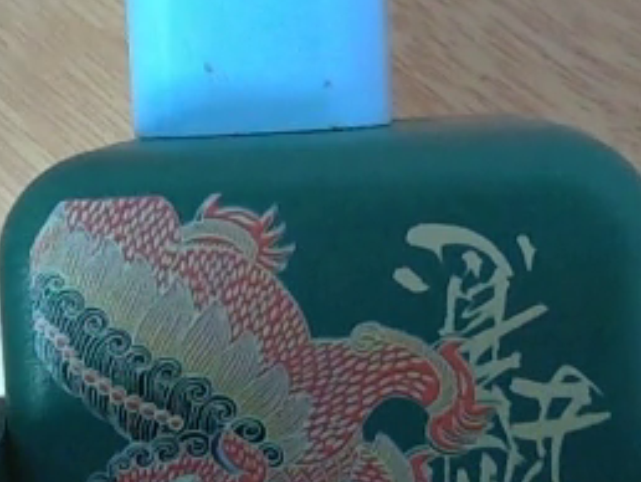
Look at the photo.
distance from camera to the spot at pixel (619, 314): 7.8 cm
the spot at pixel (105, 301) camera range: 8.0 cm
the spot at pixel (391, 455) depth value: 8.0 cm
